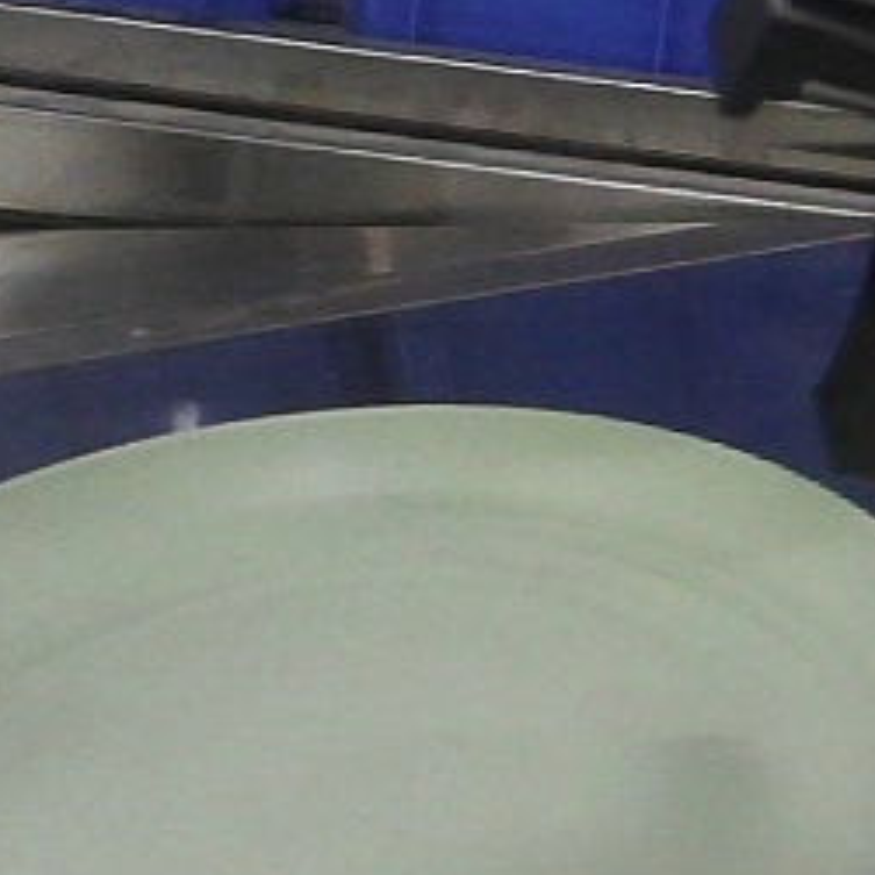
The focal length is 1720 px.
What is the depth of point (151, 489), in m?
0.383
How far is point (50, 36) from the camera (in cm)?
66.4
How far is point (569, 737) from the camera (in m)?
0.321
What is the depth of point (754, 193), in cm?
69.0
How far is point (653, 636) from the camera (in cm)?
36.0
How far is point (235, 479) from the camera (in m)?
0.390
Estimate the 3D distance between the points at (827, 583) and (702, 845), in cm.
7.5
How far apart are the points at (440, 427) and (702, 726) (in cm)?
11.2
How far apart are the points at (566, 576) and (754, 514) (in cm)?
4.5
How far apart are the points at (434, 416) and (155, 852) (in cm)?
13.7
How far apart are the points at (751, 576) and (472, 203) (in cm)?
32.4
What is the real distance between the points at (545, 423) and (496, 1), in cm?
35.6
